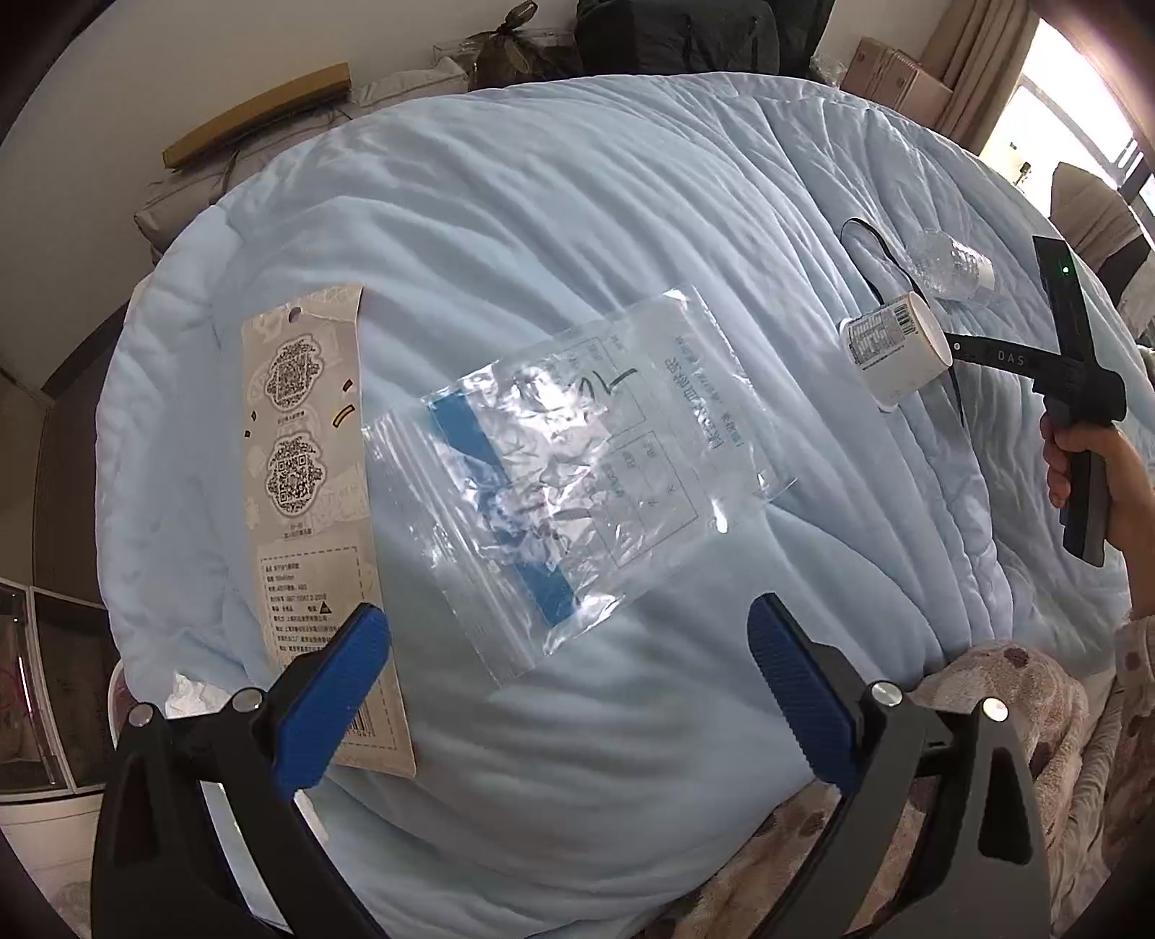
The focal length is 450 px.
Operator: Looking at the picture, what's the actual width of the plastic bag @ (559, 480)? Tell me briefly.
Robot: The breadth of the plastic bag @ (559, 480) is about 0.099 m.
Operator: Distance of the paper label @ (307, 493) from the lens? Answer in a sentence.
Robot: The paper label @ (307, 493) has a depth from the camera of 0.146 m.
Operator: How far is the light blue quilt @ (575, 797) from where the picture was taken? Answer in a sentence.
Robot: The distance from the camera to the light blue quilt @ (575, 797) comes out to 0.131 m.
